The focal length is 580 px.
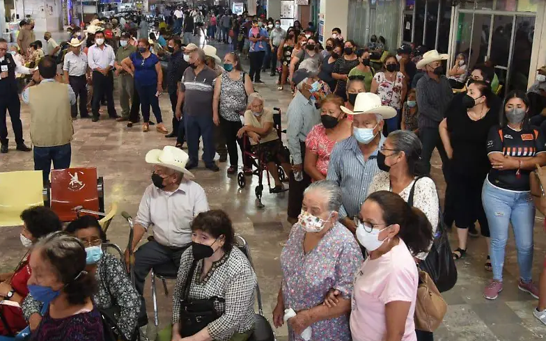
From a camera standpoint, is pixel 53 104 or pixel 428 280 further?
pixel 53 104

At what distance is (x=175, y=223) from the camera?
403 centimetres

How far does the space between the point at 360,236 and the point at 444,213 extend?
330cm

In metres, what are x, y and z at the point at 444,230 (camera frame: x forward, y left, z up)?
(3.48, -1.02, -0.36)

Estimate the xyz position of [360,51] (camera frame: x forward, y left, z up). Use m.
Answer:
(12.68, -1.90, 2.61)

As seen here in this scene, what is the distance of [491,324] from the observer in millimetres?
4317

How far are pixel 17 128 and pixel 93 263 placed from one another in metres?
6.58

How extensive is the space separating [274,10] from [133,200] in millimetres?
21821

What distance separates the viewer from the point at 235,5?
144ft

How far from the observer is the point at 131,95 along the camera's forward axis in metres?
10.7

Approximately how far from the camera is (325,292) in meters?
2.81

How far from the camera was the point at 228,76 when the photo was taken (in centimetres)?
737

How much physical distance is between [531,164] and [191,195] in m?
2.48

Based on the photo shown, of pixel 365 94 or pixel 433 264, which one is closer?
pixel 433 264

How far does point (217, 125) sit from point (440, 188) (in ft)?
9.82

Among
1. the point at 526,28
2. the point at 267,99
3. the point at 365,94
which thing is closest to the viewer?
the point at 365,94

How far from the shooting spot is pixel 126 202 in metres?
6.68

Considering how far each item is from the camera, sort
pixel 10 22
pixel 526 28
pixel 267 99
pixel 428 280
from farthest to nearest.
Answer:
pixel 10 22 → pixel 267 99 → pixel 526 28 → pixel 428 280

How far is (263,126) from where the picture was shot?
6696 millimetres

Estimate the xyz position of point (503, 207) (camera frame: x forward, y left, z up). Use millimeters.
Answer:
(4480, -1764, -280)

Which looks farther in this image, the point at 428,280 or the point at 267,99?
the point at 267,99

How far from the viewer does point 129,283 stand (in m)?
3.04

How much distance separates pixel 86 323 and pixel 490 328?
3.05 m
